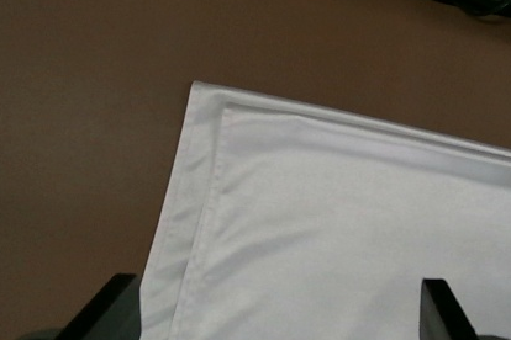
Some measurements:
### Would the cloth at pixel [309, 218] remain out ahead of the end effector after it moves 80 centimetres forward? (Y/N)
N

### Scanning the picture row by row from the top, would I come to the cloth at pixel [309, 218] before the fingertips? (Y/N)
Y

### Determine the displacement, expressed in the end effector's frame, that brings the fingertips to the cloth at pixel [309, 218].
0.7 centimetres right, 7.5 centimetres down and 34.6 centimetres forward

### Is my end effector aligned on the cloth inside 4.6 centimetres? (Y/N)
N

